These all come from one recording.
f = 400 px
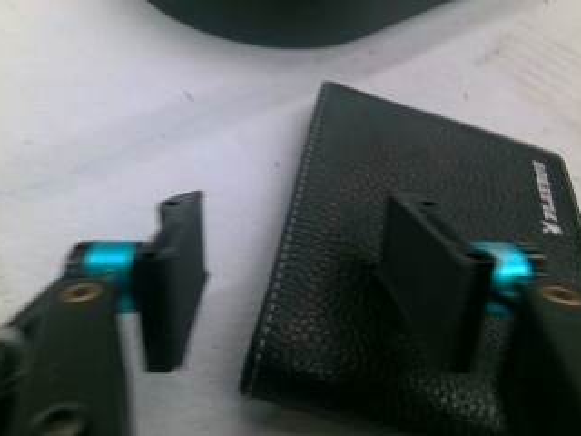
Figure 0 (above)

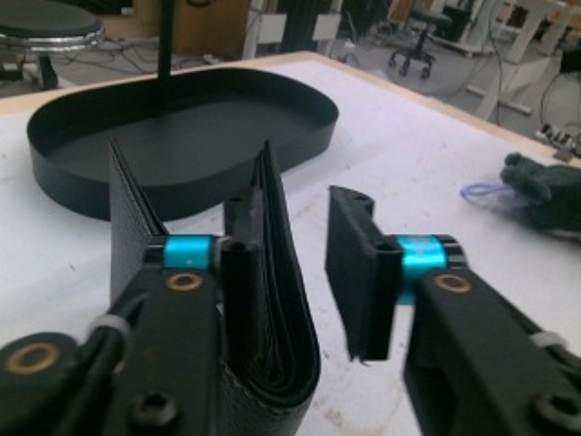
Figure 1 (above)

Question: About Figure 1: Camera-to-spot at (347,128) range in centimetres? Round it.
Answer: 45

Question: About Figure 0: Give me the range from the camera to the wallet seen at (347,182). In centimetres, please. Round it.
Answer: 12

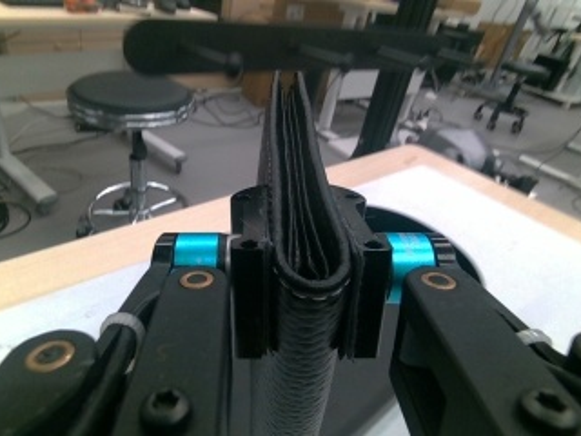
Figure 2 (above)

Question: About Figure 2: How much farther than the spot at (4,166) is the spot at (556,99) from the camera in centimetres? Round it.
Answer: 257

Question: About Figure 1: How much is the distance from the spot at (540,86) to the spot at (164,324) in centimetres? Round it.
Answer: 362

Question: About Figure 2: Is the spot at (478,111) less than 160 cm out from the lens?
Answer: No.

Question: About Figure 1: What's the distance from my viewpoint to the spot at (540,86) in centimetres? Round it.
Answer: 302

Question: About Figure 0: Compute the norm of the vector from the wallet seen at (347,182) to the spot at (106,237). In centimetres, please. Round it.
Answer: 7

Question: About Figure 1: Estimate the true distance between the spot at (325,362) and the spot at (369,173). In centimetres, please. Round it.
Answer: 22

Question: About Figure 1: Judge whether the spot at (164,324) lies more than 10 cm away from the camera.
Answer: No.

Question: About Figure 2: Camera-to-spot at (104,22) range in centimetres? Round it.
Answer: 108

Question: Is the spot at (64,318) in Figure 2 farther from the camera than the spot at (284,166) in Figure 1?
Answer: No.

